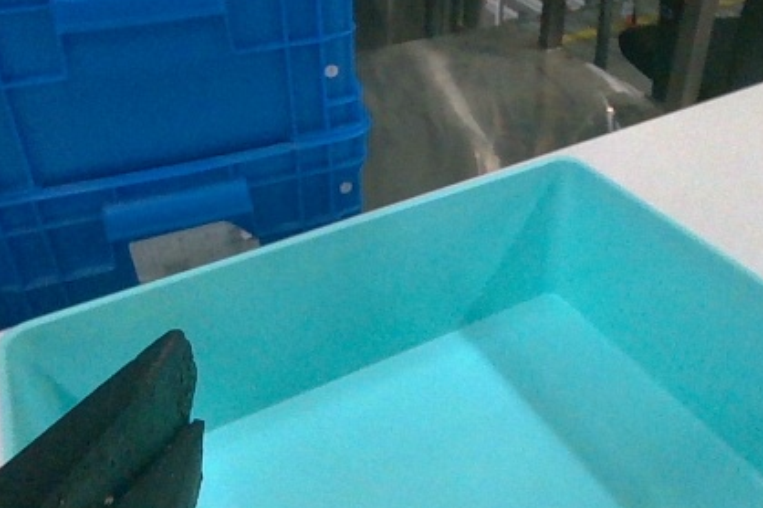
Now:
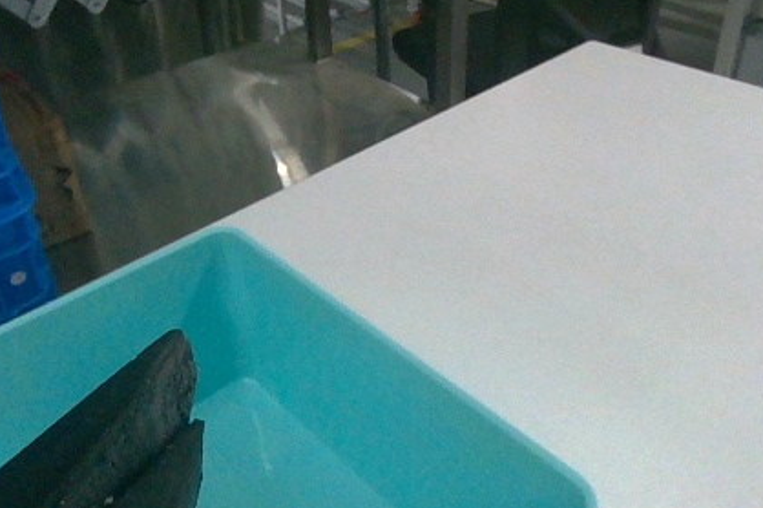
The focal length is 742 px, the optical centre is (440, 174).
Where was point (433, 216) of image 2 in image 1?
[710, 189]
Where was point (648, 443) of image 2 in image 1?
out of view
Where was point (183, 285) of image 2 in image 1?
[534, 200]
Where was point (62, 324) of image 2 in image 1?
[449, 211]
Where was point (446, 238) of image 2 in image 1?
[724, 210]
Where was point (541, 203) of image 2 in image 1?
out of view
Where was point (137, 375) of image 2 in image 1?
on the gripper
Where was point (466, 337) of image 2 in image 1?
hidden
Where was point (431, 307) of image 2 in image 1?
hidden
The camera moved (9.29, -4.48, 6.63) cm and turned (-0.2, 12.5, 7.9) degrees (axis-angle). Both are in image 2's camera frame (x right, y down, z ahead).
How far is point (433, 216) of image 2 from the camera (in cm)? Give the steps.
Same point in image 1: (710, 189)
Lens distortion: small
With the camera's turn undone = (710, 189) rotated by (0.2, -12.5, -7.9) degrees = (537, 161)
Disparity in x = 537 - 433 = 104 px
Pixels from centre = 537 - 440 = 97 px
Depth = (focal length * move right - pixels from centre * move ahead) / disparity = (742 * 9.29 - 97 * 6.63) / 104 = (6893.18 - 643.11) / 104 = 6250.07 / 104 = 60.1 cm
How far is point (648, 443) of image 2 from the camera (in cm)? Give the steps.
Same point in image 1: out of view, so can't triangulate
Estimated depth ≈ 40.1 cm
